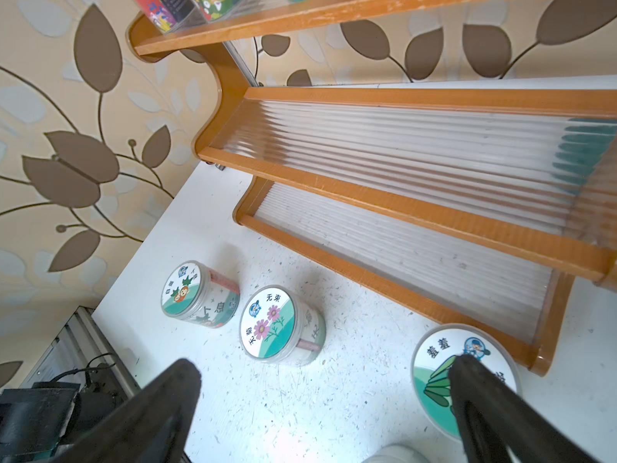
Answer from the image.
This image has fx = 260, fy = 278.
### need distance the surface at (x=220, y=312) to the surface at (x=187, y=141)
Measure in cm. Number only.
53.6

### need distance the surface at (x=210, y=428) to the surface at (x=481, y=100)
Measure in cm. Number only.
50.7

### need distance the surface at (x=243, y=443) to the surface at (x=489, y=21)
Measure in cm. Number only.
66.2

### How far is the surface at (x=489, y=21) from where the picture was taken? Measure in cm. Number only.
37.1

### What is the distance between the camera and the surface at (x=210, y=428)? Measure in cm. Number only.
38.3

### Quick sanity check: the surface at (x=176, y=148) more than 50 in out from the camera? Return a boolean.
False

